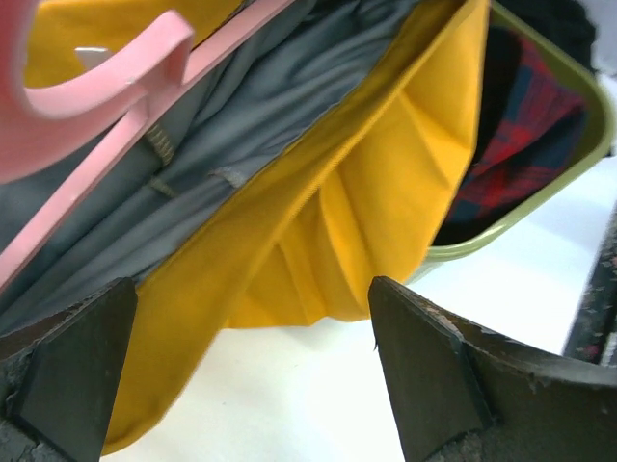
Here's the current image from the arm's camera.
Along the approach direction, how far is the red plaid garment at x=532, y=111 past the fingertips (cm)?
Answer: 17.4 cm along the approach axis.
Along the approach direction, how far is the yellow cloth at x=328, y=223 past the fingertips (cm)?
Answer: 12.1 cm along the approach axis.
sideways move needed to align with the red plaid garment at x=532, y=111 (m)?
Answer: My estimate is 0.201 m right.
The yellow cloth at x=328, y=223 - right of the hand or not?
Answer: Yep.
